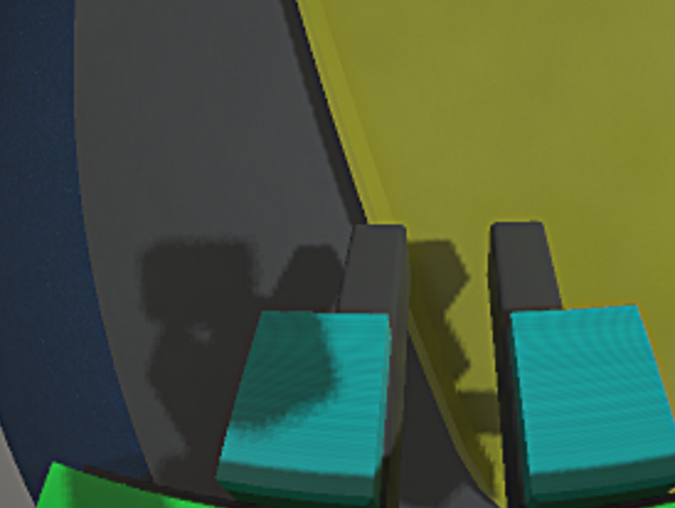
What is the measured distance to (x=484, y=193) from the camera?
0.448 feet

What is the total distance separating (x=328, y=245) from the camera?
0.18 meters

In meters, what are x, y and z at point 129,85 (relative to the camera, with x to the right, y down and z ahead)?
(-0.113, -0.083, 0.233)

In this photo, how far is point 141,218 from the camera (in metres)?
0.24

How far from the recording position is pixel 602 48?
0.11 meters

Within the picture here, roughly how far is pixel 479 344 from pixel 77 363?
2075mm

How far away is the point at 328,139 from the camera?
16.7 cm

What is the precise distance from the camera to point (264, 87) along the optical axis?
179 millimetres

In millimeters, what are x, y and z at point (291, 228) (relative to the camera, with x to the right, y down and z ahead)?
(-17, -9, 184)

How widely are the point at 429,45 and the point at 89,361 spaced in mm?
1955

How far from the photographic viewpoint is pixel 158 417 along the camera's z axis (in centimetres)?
27.9

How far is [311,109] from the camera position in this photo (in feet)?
0.55

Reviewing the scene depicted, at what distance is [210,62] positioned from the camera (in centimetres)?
19.5

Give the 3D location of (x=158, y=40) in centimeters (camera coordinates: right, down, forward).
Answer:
(-9.2, -9.9, 21.4)
